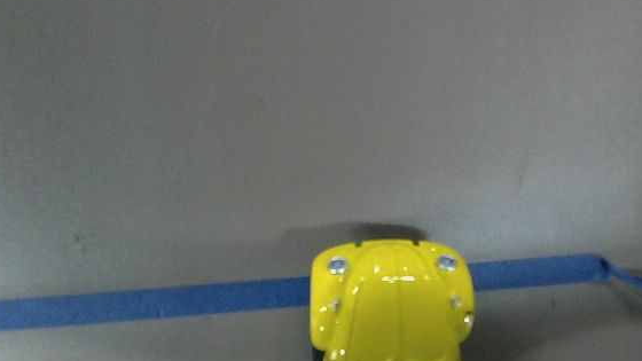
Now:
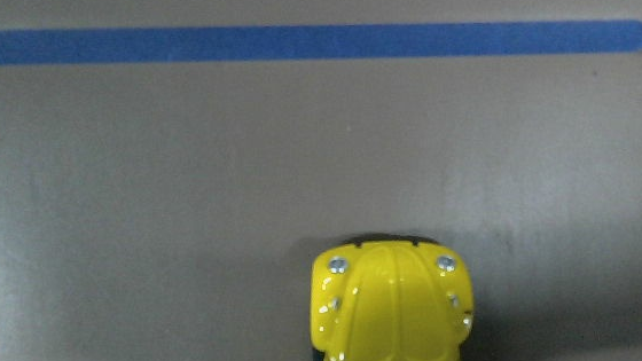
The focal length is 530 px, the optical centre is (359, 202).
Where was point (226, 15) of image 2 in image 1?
[212, 267]
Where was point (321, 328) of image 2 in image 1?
moved
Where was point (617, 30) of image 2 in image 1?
[574, 257]
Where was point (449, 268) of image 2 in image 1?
moved
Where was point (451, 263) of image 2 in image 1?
moved
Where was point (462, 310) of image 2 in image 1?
moved
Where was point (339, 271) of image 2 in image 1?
moved
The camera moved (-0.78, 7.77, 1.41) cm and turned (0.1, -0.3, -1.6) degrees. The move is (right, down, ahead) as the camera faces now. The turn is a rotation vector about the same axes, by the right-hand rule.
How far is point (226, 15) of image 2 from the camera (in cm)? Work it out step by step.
In image 1: (212, 267)
Lens distortion: small
With the camera's turn undone = (212, 267) rotated by (-0.1, 0.3, 1.6) degrees = (213, 264)
Parallax in y = 264 - 15 = 249 px
Pixels from centre = 264 - 202 = 62 px
Depth = (focal length * move down - pixels from centre * move ahead) / parallax = (530 * 7.77 - 62 * 1.41) / 249 = (4118.1 - 87.42) / 249 = 4030.68 / 249 = 16.2 cm
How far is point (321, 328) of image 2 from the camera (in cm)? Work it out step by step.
In image 1: it moved, so can't triangulate
Depth by eye ~ 15.2 cm
